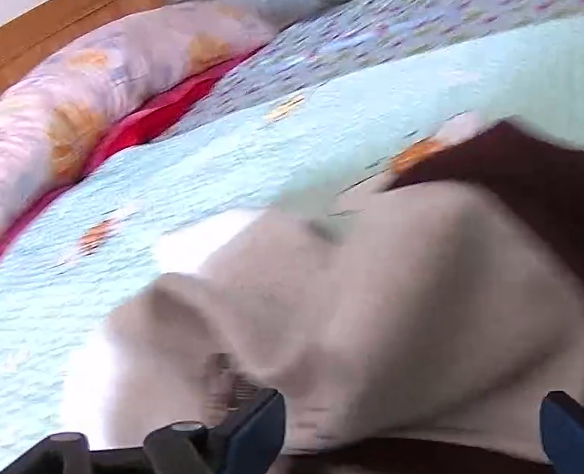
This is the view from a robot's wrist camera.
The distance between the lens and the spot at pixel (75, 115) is 1217 millimetres.
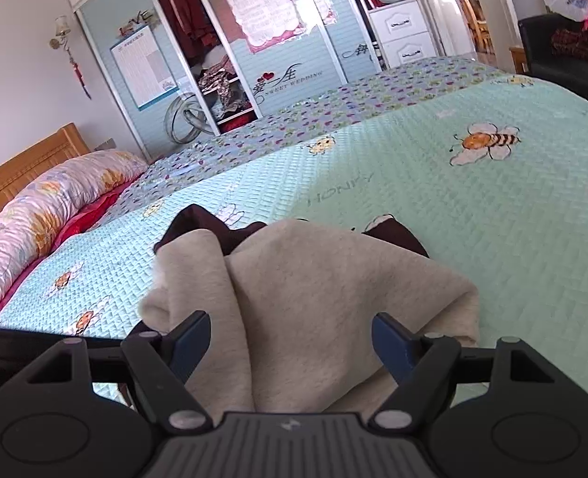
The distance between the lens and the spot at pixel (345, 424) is 55 millimetres.
